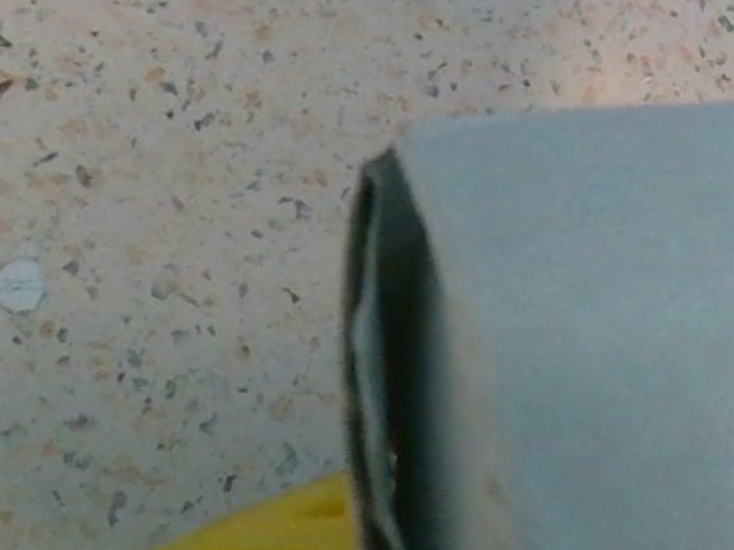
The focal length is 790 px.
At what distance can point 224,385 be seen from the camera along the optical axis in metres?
0.13

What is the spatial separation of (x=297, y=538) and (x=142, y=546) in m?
0.06

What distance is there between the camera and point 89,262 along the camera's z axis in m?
0.12

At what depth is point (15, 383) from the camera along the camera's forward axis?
119 mm

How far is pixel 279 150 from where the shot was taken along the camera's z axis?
0.457 feet

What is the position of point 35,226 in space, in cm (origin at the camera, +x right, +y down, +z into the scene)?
(-5.2, -0.8, 12.3)

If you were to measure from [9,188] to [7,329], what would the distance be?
0.02 metres

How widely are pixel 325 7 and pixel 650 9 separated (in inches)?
3.16

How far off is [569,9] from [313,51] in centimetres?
6.2

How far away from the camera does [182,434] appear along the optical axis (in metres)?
0.13

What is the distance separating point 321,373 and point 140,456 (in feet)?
0.10

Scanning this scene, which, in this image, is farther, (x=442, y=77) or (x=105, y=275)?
(x=442, y=77)

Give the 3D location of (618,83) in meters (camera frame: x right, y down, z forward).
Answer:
(0.055, -0.042, 0.170)

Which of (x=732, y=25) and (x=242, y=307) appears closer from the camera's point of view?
(x=242, y=307)

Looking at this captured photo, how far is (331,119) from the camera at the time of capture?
0.472ft

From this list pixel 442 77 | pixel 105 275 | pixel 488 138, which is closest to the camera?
pixel 488 138

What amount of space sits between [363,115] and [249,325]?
0.04m

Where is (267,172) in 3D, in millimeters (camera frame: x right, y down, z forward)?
(-17, -18, 138)

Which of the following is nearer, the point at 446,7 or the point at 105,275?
the point at 105,275

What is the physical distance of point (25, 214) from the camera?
123 mm

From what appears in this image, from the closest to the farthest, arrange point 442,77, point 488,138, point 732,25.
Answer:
point 488,138
point 442,77
point 732,25

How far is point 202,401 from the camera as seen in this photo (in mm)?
128

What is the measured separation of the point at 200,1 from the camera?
0.452 ft
